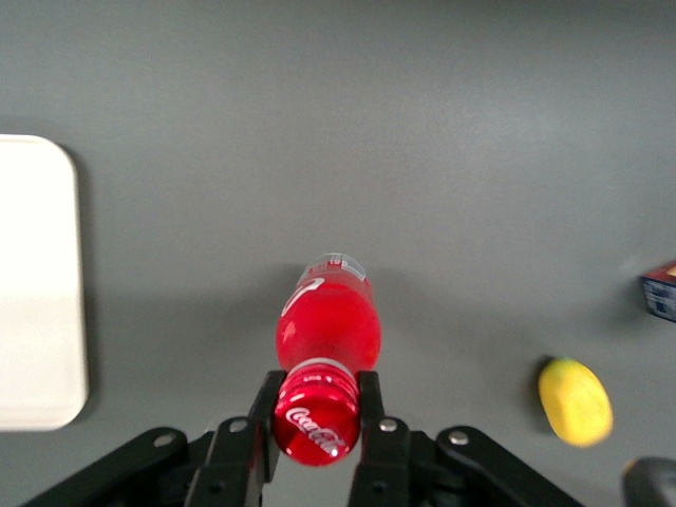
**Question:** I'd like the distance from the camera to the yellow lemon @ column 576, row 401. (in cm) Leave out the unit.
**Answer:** 36.3

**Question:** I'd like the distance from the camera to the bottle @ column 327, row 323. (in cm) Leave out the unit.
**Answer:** 17.8

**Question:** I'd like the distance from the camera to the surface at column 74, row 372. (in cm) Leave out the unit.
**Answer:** 37.9

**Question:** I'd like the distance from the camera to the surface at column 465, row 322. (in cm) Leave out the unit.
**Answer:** 39.7

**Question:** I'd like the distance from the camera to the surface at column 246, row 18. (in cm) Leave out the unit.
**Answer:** 35.3

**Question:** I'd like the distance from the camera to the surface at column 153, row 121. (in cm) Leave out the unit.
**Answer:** 36.0

